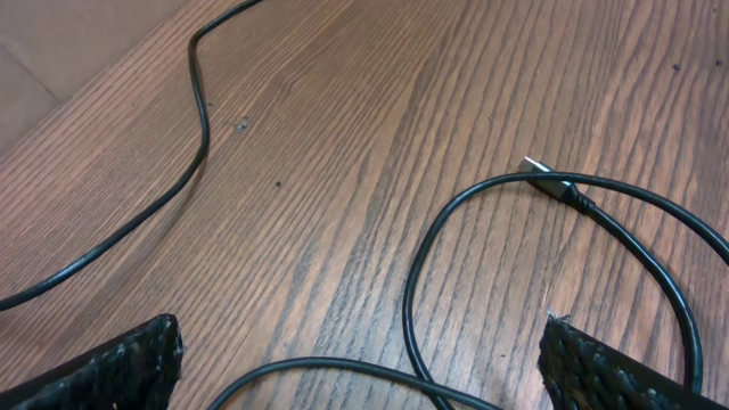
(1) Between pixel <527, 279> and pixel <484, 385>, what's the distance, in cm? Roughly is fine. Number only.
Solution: 5
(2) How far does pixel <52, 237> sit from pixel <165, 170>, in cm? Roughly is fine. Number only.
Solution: 8
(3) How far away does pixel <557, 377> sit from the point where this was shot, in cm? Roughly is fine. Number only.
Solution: 9
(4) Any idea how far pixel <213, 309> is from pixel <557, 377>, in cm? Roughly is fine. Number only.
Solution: 16
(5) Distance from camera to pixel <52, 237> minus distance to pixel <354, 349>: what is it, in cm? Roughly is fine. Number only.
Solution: 5
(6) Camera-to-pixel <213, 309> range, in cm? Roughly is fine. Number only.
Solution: 19
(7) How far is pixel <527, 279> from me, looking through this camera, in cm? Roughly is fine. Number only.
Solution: 18
